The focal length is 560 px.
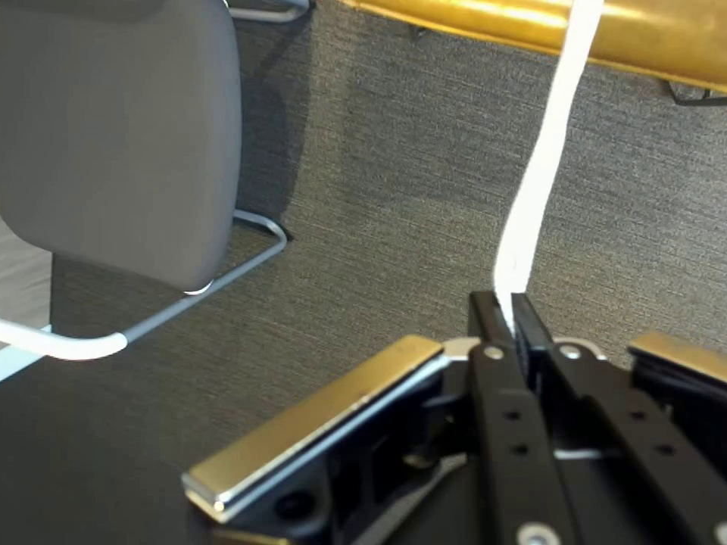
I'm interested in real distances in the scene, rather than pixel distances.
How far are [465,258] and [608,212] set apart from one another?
34.3cm

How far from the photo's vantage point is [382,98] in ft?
4.199

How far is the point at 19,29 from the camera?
3.221 feet

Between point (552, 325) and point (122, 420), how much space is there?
4.548 feet

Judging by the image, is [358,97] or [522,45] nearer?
[522,45]

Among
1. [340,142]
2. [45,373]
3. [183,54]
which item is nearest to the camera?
[183,54]

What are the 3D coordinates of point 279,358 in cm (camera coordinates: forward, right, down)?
(159.8, -23.5, 24.4)

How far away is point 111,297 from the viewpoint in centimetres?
171.9

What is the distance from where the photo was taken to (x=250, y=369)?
1.640 meters

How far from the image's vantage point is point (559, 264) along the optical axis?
4.150ft

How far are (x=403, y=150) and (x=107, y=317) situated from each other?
1.060 metres

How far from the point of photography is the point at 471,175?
4.168 feet

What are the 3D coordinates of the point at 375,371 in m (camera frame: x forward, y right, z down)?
(0.119, 0.003, 0.021)

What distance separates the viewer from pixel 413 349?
4.98 inches

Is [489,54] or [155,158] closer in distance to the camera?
[155,158]

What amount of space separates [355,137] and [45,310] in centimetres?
111.5

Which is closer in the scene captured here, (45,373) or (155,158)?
(155,158)

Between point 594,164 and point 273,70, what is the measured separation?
773 millimetres

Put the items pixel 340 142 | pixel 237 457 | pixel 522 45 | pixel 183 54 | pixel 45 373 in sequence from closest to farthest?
pixel 237 457, pixel 522 45, pixel 183 54, pixel 340 142, pixel 45 373

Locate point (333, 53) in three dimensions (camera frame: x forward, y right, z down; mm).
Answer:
(1284, -67, -503)

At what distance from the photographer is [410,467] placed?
121 mm

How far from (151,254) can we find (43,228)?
233 mm

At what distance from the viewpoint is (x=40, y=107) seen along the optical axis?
39.89 inches
